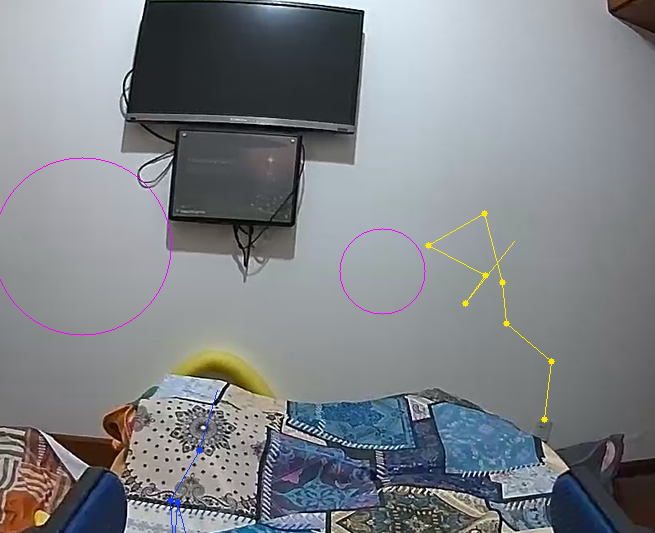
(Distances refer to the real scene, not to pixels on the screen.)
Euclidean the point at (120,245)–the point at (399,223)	3.0 ft.
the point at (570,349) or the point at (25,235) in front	The point at (25,235).
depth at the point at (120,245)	5.2 ft.
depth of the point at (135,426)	2.5 ft.
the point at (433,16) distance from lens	5.5 ft.
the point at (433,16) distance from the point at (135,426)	5.3 ft.
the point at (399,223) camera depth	5.5 ft.
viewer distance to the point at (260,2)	5.0 ft.
